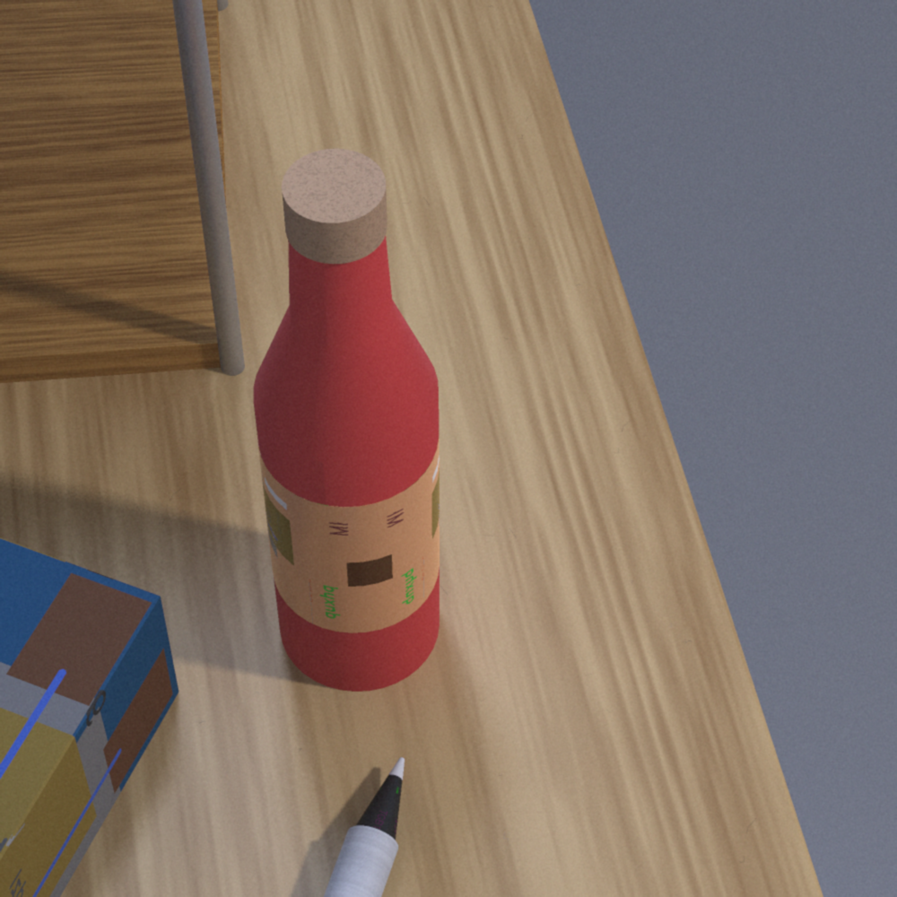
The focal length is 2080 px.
Farther one, the spot at (77, 699) or the spot at (888, 51)?
A. the spot at (888, 51)
B. the spot at (77, 699)
Answer:
A.
Give me the range from the camera to the bottle at (348, 440).
A. 65 cm
B. 16 cm
C. 33 cm
Answer:
A.
Any idea how far the bottle at (348, 440) is from the spot at (177, 762)?
A. 9 cm
B. 16 cm
C. 3 cm
D. 5 cm
Answer:
B.
